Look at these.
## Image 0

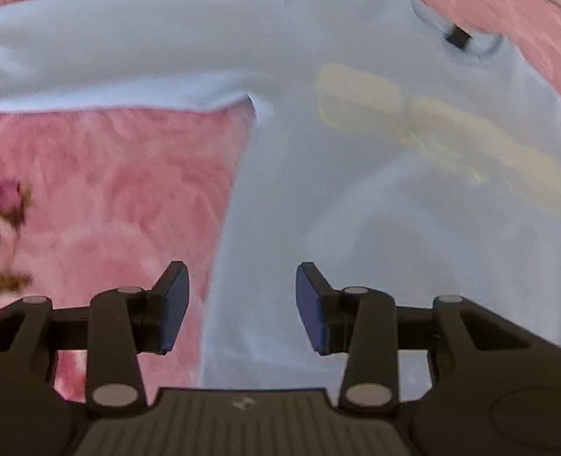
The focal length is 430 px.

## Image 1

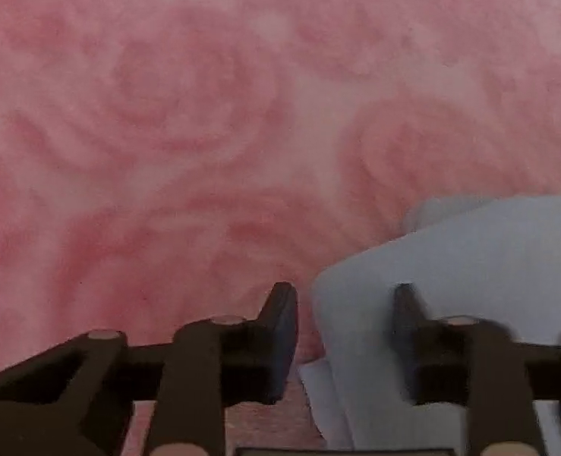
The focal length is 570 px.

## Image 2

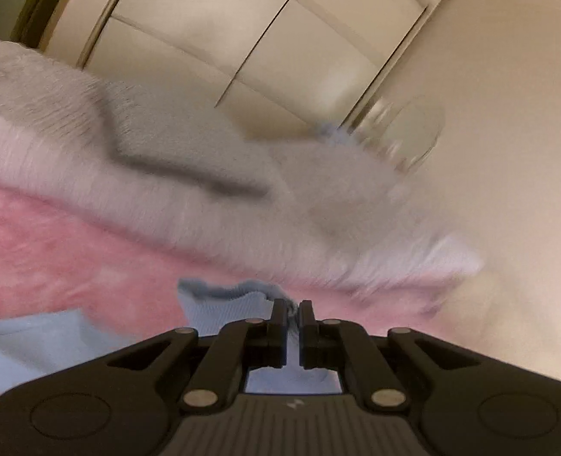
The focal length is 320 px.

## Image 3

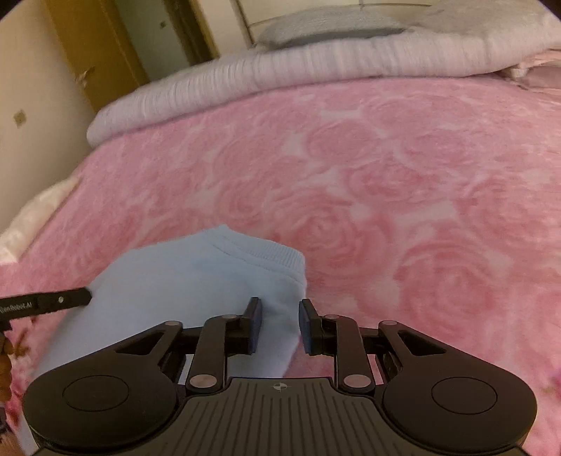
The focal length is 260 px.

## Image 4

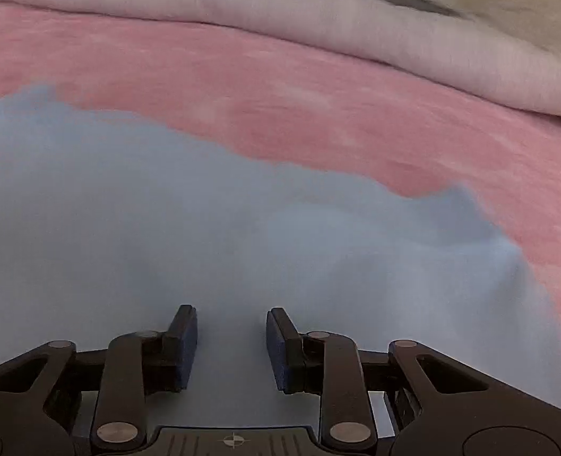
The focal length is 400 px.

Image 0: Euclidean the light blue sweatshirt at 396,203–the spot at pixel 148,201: 24 centimetres
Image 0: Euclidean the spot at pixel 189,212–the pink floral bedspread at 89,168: 10 centimetres
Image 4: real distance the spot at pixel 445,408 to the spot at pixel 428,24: 65 centimetres
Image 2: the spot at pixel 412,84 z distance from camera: 169 centimetres
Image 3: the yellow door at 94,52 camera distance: 113 centimetres
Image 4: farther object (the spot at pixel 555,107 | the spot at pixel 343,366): the spot at pixel 555,107
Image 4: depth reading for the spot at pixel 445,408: 6 centimetres
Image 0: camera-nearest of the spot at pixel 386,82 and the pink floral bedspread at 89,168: the pink floral bedspread at 89,168
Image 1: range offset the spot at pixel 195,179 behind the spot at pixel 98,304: 4 centimetres
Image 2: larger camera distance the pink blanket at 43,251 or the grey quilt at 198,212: the grey quilt
